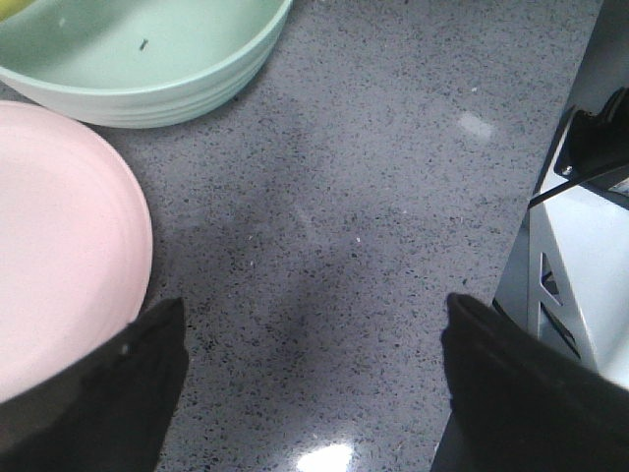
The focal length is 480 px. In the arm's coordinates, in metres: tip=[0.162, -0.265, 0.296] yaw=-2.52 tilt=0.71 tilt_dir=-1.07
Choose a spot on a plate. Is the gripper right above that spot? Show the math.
Plate: at (77, 238)
Spot straight below the gripper: (270, 376)
Offset right in the image ≈ -0.117 m
Offset up in the image ≈ 0.074 m
Image right, in the arm's axes = (cos(yaw), sin(yaw)) = (cos(-2.52), sin(-2.52)) = (-0.813, -0.582)
Image up, in the arm's axes = (-sin(yaw), cos(yaw)) = (0.582, -0.813)
Move = offset right · image right + offset up · image up = -0.117 · (-0.813, -0.582) + 0.074 · (0.582, -0.813) = (0.138, 0.008) m
New position = tip + move = (0.162, -0.265) + (0.138, 0.008) = (0.300, -0.257) m
Distance to move = √(0.138² + 0.008²) = 0.138 m
Lined up (within 0.02 m)? 0.138 ≥ 0.02, so no
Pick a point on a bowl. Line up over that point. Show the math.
Bowl: at (112, 63)
Spot straight below the gripper: (270, 376)
Offset right in the image ≈ -0.114 m
Offset up in the image ≈ 0.191 m
Image right, in the arm's axes = (cos(yaw), sin(yaw)) = (cos(-2.52), sin(-2.52)) = (-0.813, -0.582)
Image up, in the arm's axes = (-sin(yaw), cos(yaw)) = (0.582, -0.813)
Move = offset right · image right + offset up · image up = -0.114 · (-0.813, -0.582) + 0.191 · (0.582, -0.813) = (0.204, -0.089) m
New position = tip + move = (0.162, -0.265) + (0.204, -0.089) = (0.366, -0.354) m
Distance to move = √(0.204² + (-0.089)²) = 0.223 m
Lined up before the move (within 0.02 m)? 0.223 ≥ 0.02, so no
